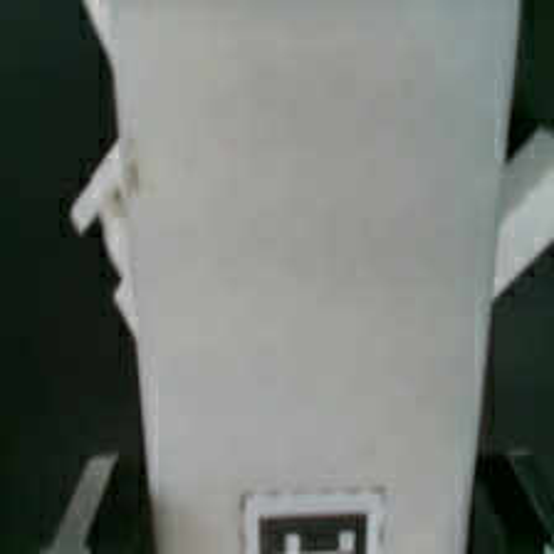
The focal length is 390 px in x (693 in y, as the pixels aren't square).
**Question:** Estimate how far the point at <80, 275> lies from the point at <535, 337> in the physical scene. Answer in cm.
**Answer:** 28.4 cm

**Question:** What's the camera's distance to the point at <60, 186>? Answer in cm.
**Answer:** 23.5 cm

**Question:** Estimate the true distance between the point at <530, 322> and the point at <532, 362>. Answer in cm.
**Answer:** 1.6 cm

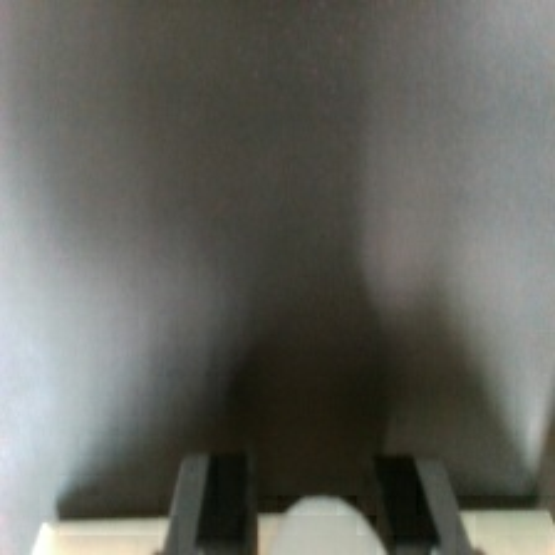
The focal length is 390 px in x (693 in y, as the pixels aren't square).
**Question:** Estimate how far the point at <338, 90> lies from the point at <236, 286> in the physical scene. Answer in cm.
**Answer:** 2.9 cm

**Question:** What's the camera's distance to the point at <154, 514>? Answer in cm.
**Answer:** 9.5 cm

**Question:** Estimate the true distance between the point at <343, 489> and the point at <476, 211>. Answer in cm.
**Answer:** 4.7 cm

